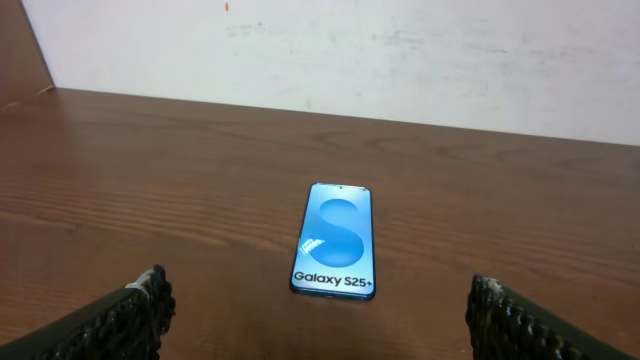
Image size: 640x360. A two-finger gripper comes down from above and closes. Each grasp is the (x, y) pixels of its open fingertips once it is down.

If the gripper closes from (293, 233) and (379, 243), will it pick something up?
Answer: Yes

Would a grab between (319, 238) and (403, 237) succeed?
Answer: No

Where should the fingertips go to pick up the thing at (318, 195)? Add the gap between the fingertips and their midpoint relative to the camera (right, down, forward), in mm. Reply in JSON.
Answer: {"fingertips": [[294, 229], [379, 239]], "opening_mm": 90, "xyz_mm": [14, 56, 342]}

